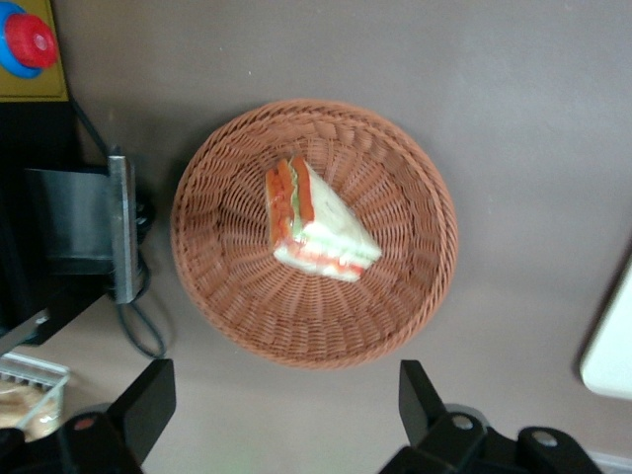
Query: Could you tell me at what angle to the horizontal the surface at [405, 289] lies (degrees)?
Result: About 61 degrees
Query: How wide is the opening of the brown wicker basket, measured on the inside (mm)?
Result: About 273 mm
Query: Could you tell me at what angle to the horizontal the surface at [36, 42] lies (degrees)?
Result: About 79 degrees
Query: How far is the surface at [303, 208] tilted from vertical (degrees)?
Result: About 23 degrees
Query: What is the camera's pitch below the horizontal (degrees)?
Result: About 69 degrees
